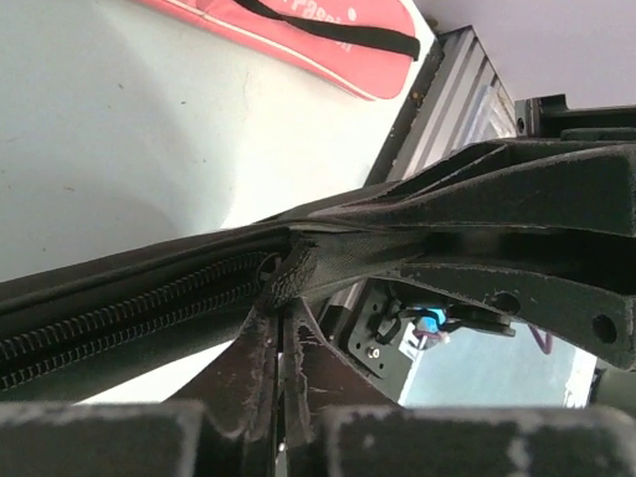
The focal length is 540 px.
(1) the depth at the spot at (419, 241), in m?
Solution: 0.190
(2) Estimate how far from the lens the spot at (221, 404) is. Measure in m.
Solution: 0.076
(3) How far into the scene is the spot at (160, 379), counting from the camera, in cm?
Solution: 35.6
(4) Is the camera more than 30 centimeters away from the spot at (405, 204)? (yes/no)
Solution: No.
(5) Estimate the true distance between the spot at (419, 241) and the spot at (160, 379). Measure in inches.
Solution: 9.4
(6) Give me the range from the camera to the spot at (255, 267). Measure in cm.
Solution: 17.0
